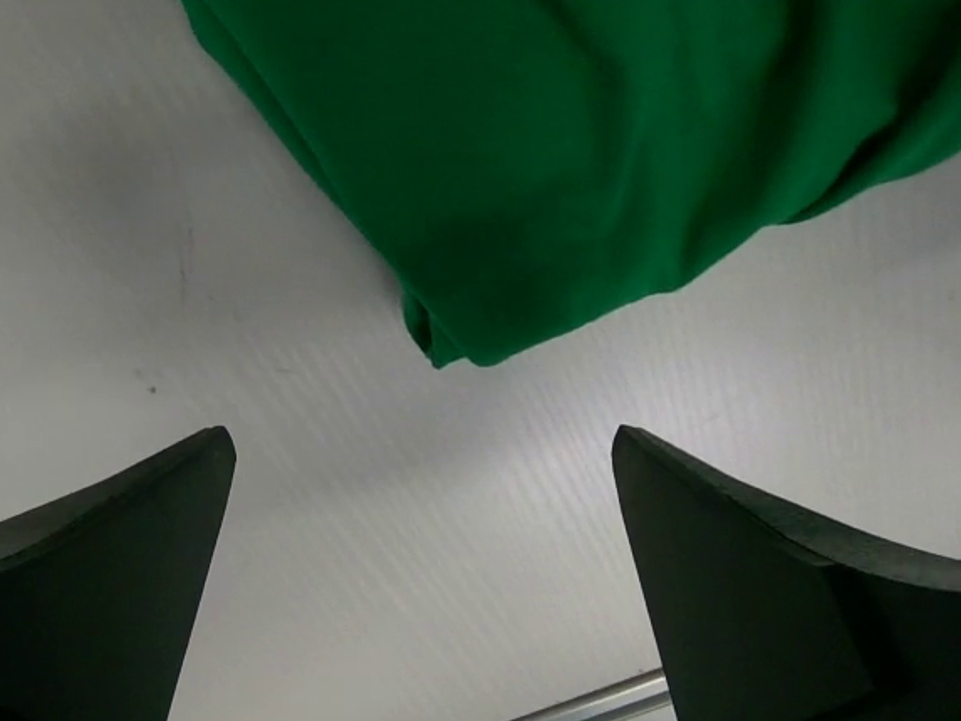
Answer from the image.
Measured against the claw, the green t-shirt at (552,131) lies right.
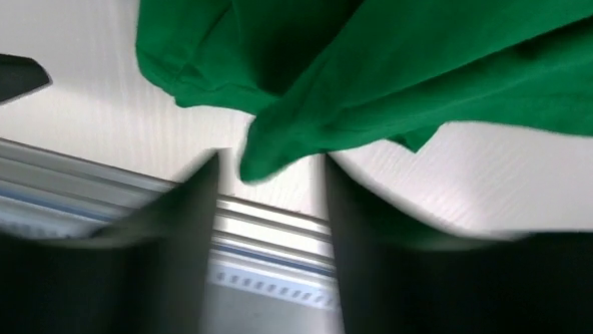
Measured against the claw, the green t-shirt at (398,22) lies right.
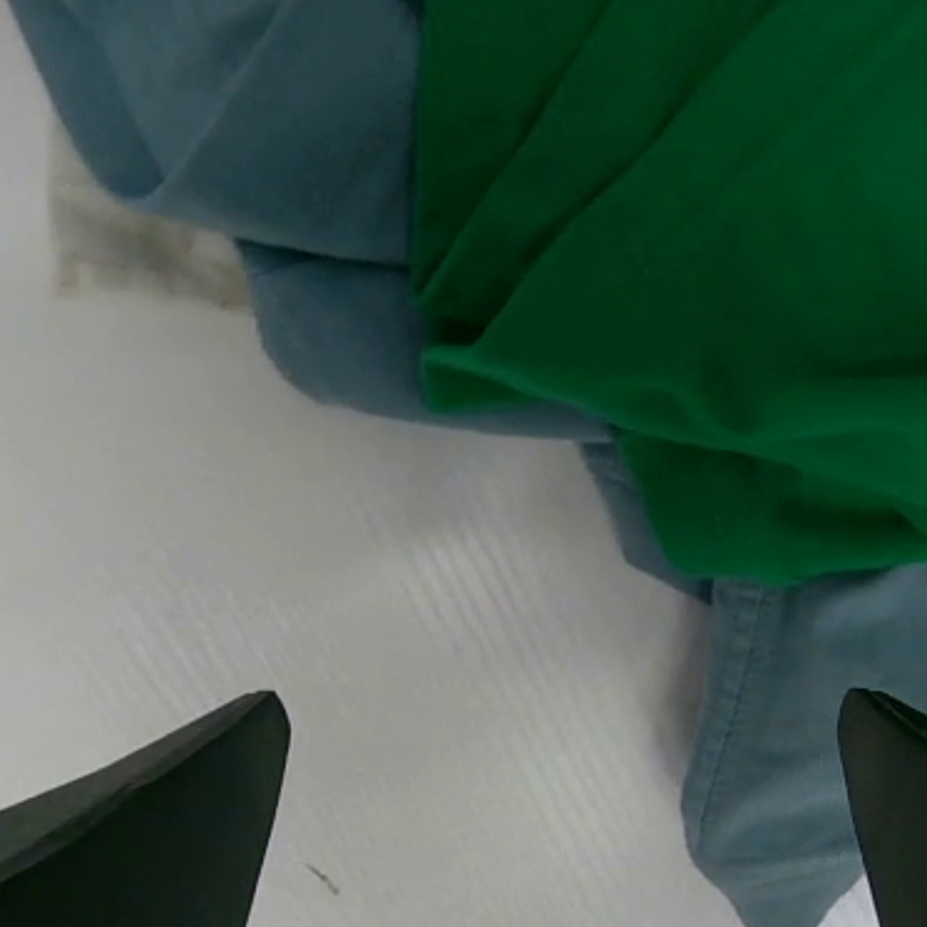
Measured against the claw, the green t-shirt at (908,277) lies right.
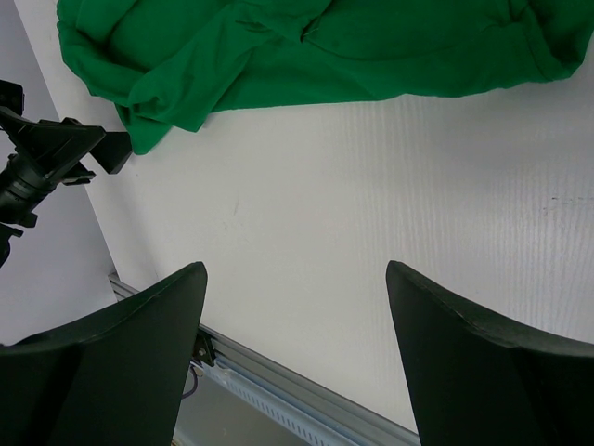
Measured against the claw, the green t-shirt at (172,60) lies left.
